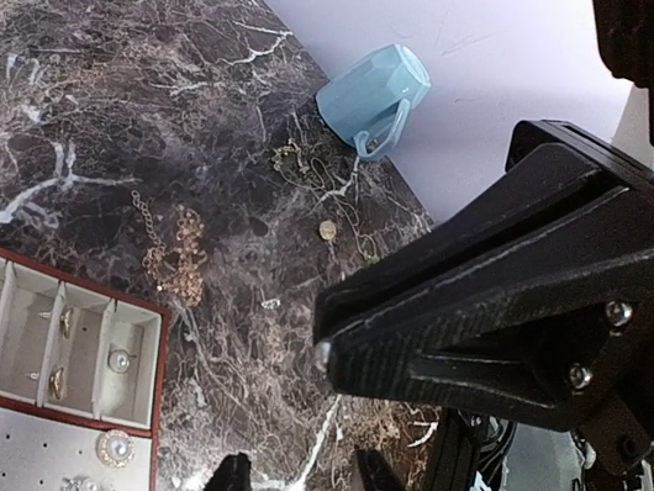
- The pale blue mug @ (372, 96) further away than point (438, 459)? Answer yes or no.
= yes
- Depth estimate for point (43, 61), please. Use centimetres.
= 20.8
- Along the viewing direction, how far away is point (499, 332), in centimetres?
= 9.8
